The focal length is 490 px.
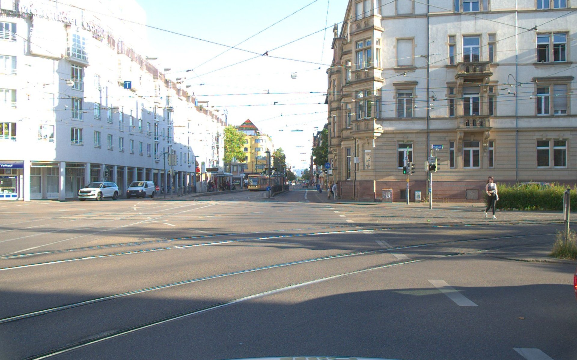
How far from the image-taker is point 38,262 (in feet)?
30.3

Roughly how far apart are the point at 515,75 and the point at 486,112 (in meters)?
3.49

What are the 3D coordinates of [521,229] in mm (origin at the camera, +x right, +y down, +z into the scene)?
(7210, 1594, 15312)

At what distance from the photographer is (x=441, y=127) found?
1506 inches

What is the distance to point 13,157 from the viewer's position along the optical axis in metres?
42.1

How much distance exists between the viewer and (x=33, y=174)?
46.1m

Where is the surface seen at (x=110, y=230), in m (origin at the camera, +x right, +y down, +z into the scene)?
(-5.83, 1.62, 15.51)

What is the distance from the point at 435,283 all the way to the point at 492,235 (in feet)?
24.2

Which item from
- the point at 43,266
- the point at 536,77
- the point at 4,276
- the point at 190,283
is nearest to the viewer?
the point at 190,283

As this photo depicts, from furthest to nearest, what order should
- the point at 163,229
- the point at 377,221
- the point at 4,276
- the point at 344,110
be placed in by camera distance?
the point at 344,110, the point at 377,221, the point at 163,229, the point at 4,276

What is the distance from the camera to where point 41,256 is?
9911 millimetres

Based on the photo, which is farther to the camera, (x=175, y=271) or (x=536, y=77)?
(x=536, y=77)

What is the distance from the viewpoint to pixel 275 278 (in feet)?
25.0

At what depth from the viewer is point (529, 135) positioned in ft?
123

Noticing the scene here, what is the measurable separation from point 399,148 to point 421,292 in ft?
109

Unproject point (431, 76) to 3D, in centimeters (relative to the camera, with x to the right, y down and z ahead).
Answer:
(1095, -762, 3838)

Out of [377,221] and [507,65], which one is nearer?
[377,221]

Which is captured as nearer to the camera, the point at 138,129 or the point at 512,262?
the point at 512,262

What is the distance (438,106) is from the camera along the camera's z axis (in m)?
38.3

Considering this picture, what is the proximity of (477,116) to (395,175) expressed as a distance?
7.47 m

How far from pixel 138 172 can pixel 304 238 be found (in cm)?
6194

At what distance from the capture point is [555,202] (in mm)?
26282

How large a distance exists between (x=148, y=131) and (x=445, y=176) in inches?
1645
